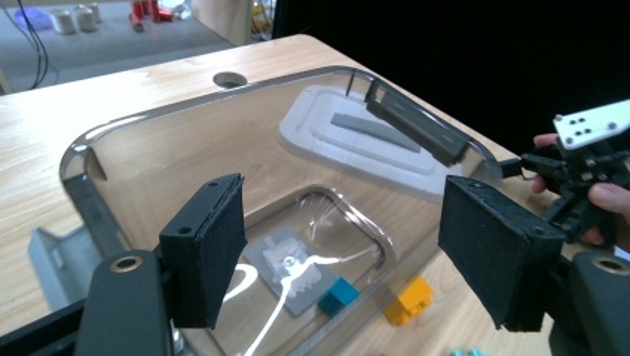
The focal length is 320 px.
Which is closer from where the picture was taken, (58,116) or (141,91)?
(58,116)

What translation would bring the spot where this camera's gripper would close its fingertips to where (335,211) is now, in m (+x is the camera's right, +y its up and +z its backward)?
(0.011, -0.027, -0.219)

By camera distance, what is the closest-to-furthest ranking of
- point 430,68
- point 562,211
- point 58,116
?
point 562,211 → point 58,116 → point 430,68

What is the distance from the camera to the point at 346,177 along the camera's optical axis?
34.5 centimetres

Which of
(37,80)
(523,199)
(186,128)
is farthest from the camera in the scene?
(37,80)

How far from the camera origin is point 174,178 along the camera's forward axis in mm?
223

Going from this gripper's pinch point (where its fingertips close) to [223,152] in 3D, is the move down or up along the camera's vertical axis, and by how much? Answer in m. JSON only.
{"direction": "up", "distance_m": 0.027}

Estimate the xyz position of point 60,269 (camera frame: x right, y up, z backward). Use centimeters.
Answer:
(-11.0, -3.9, -13.8)

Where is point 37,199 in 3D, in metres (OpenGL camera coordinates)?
(-0.239, -0.018, -0.275)

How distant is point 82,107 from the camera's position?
370 millimetres

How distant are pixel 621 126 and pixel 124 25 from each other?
7.644ft

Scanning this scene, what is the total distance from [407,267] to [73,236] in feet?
0.535

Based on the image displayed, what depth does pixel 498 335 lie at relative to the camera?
0.892 feet

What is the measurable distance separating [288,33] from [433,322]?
1.556 metres

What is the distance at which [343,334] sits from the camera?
0.400 ft

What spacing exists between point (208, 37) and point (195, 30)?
0.377 feet

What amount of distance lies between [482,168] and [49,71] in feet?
6.167

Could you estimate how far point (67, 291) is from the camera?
0.430ft

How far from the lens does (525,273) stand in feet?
0.224

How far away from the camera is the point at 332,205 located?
0.337m

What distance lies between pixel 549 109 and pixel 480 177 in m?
1.029

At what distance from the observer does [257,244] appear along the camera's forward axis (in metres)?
0.285

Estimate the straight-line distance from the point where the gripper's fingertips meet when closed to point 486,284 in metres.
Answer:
0.051

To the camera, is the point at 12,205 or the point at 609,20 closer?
the point at 12,205

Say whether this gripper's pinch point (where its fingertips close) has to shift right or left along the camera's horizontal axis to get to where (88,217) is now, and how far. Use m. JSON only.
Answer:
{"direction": "left", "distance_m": 0.105}

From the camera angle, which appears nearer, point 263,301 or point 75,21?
point 263,301

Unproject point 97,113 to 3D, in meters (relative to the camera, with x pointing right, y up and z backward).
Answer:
(-0.249, 0.074, -0.367)
